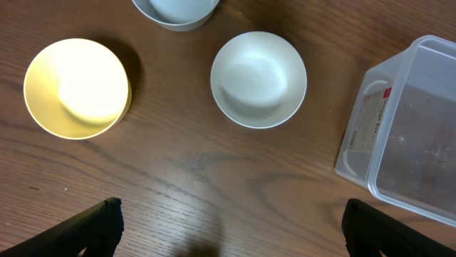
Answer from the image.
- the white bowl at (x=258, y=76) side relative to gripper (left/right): right
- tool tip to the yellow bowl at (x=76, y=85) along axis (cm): 23.4
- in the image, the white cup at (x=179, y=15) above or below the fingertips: above
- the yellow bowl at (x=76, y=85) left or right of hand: left
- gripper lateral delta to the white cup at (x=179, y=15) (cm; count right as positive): -7.0
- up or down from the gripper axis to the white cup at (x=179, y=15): up
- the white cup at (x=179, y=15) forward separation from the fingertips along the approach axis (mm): 292
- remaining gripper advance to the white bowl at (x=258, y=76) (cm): 25.7
